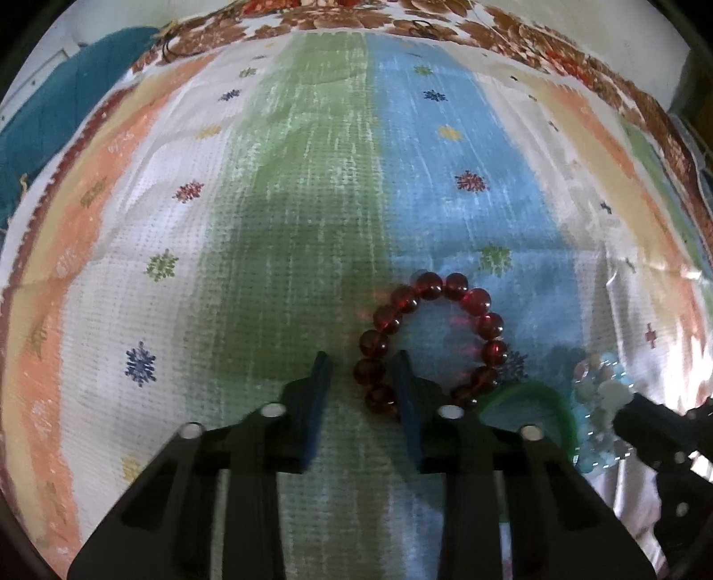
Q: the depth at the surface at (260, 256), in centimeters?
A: 13.1cm
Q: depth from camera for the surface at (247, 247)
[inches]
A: 5.2in
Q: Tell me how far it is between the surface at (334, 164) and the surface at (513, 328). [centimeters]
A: 13.8cm
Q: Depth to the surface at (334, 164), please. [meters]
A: 0.155m
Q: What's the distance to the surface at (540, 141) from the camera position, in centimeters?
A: 18.4cm
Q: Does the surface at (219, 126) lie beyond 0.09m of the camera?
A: yes
